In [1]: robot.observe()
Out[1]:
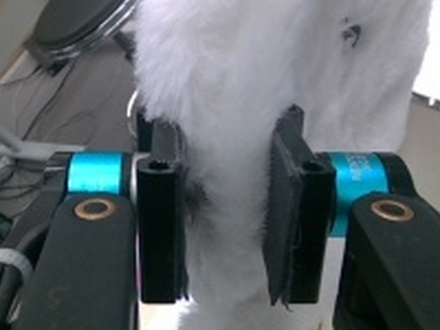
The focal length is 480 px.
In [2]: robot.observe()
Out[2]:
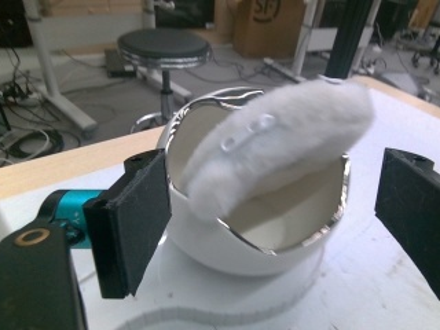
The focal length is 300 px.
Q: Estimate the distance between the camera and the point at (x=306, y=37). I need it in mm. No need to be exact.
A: 2137
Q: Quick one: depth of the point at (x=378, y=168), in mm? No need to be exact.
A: 351
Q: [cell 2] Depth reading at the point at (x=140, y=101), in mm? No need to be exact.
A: 1794
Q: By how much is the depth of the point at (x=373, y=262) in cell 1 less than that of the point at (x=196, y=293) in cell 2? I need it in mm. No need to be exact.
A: 130
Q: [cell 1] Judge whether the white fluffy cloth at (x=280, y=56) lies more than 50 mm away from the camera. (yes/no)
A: yes
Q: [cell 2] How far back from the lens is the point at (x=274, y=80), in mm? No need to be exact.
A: 2255
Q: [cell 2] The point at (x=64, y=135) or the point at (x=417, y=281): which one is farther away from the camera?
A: point at (x=64, y=135)
